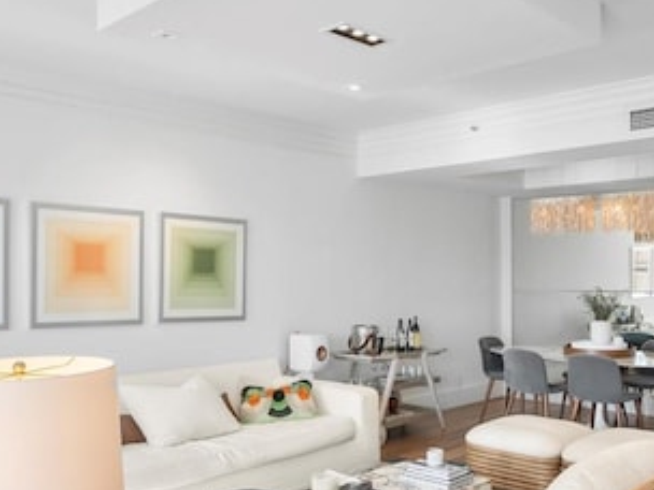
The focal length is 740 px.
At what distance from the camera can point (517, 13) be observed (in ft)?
9.83

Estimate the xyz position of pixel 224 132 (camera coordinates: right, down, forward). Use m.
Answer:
(-0.77, -0.84, 5.54)

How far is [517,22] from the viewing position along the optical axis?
122 inches

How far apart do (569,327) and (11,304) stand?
696cm

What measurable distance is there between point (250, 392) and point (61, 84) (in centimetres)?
231

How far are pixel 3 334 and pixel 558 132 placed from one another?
386cm

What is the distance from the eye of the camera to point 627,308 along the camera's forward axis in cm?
955

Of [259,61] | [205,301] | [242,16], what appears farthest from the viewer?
[205,301]

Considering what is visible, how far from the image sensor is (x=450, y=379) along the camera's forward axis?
301 inches

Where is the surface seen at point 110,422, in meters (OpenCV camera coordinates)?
(-0.41, 0.34, 1.38)

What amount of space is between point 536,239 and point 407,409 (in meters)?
3.09

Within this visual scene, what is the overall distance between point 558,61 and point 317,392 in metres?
2.67

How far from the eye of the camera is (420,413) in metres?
6.94

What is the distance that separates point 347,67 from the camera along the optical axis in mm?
3707

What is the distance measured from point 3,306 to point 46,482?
3.44 metres

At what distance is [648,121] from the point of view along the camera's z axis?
4709 mm

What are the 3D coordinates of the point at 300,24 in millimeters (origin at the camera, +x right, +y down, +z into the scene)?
(-112, -912, 3086)

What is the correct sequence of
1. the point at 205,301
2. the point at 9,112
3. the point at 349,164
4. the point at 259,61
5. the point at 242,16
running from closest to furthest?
the point at 242,16 < the point at 259,61 < the point at 9,112 < the point at 205,301 < the point at 349,164

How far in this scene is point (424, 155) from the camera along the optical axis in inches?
238

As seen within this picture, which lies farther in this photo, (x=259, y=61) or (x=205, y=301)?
(x=205, y=301)

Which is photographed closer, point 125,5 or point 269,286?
point 125,5

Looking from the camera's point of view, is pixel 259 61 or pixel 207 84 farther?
pixel 207 84

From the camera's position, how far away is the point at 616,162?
21.9 feet
